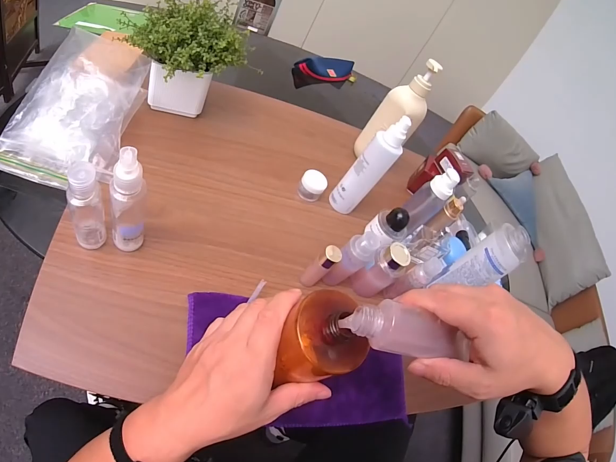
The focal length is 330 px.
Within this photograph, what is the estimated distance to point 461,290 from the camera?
0.230 metres

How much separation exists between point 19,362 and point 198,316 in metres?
0.205

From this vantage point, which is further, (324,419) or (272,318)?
(324,419)

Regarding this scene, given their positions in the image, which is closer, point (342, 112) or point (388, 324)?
point (388, 324)

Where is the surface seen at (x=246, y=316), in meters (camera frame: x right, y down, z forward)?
(-0.049, 0.071, 0.262)

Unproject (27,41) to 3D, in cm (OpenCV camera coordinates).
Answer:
(-130.8, -94.8, 94.8)

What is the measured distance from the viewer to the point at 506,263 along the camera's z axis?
39.5cm

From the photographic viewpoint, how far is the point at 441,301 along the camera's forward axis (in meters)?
0.226

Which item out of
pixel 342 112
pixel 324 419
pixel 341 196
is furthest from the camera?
pixel 342 112

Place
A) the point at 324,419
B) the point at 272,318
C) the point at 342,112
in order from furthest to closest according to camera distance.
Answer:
the point at 342,112 > the point at 324,419 > the point at 272,318

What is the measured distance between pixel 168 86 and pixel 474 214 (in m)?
0.748

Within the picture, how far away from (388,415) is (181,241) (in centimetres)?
34.9

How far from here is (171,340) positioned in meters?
0.305

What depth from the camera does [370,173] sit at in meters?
0.458

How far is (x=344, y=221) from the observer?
0.521 meters

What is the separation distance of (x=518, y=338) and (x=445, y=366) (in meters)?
0.059

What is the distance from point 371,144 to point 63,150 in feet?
1.373

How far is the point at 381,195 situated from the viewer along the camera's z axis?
1.961 ft

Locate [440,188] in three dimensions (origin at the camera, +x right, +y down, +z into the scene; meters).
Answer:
(0.202, -0.061, 0.463)

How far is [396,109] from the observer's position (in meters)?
0.528

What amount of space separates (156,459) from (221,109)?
0.529m

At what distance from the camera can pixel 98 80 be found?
1.142 ft
